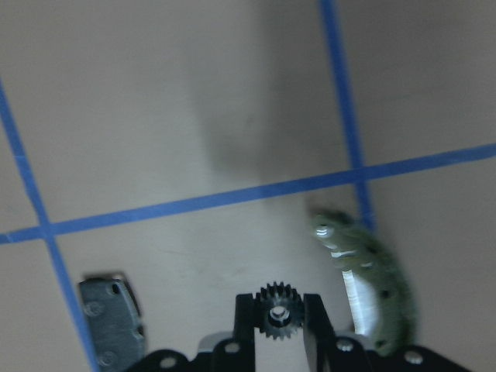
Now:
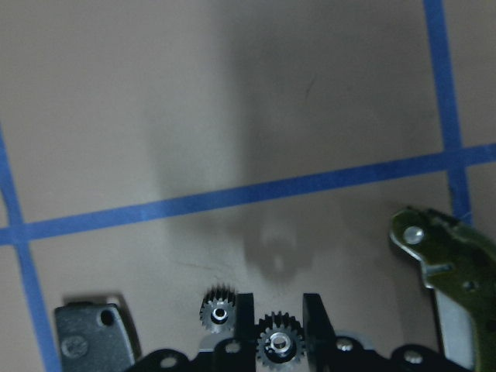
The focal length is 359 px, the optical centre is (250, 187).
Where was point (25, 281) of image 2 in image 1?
[55, 264]
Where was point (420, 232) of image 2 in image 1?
[327, 230]
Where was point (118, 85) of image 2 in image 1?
[111, 127]
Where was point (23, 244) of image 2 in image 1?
[50, 238]
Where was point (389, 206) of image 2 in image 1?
[311, 209]
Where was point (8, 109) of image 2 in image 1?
[34, 145]
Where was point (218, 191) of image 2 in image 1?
[188, 200]
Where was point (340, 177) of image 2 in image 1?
[275, 189]
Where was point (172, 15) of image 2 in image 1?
[147, 75]
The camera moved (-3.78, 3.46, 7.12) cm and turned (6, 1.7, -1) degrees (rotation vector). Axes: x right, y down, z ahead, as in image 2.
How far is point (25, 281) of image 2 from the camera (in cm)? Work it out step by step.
In image 1: (55, 264)
Lens distortion: small
Without the rotation = (55, 264) rotated by (-6, -1.7, 1) degrees = (33, 302)
Parallax in y = 302 - 281 = 21 px
Pixels from centre = 302 - 187 = 115 px
Depth = (focal length * move down - pixels from centre * move ahead) / parallax = (359 * 3.46 - 115 * 7.12) / 21 = (1242.14 - 818.8) / 21 = 423.34 / 21 = 20.2 cm
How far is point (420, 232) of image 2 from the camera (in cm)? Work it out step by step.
In image 1: (327, 230)
Lens distortion: small
Without the rotation = (327, 230) rotated by (-6, -1.7, 1) degrees = (316, 270)
Parallax in x = 316 - 420 = -104 px
Pixels from centre = 316 - 250 = 66 px
Depth = (focal length * move right - pixels from centre * move ahead) / parallax = (359 * (-3.78) - 66 * 7.12) / (-104) = (-1357.02 - 469.92) / (-104) = -1826.94 / (-104) = 17.6 cm
